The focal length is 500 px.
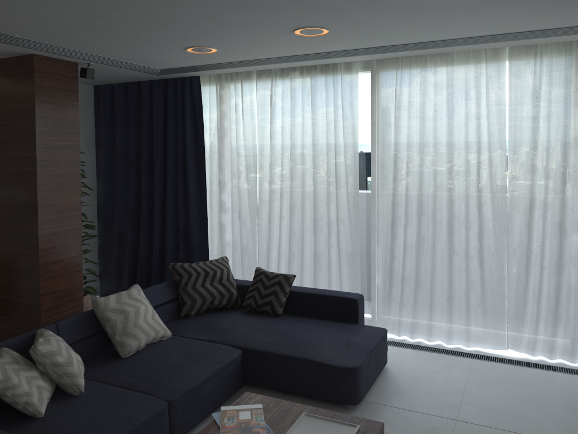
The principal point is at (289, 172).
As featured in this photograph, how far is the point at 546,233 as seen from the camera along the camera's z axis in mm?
4033

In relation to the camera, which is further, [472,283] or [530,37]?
[472,283]

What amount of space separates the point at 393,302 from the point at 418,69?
2.13m

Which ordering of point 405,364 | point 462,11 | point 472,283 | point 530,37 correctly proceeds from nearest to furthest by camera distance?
point 462,11
point 530,37
point 405,364
point 472,283

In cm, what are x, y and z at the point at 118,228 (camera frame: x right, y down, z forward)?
(-203, 66, 594)

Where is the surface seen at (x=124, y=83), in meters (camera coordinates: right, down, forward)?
(-1.93, -1.05, 5.86)

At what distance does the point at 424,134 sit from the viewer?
14.4 feet

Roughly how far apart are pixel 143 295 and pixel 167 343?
0.41m

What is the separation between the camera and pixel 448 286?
4356 mm

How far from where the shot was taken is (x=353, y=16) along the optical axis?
123 inches

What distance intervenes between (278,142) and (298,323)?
189 cm

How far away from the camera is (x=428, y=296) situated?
4467mm

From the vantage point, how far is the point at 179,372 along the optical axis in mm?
3179

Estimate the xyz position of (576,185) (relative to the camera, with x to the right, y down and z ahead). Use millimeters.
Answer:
(2275, 104, 3945)

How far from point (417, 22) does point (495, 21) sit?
512 millimetres

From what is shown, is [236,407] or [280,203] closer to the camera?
[236,407]

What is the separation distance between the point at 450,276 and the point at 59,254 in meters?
3.43

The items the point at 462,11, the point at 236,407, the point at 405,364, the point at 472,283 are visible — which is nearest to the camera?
the point at 236,407

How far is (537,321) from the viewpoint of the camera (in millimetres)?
4069

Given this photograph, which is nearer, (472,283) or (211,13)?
(211,13)

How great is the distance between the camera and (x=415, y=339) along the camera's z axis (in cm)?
451

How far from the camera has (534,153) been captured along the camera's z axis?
13.1 feet

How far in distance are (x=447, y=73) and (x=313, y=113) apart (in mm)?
1300
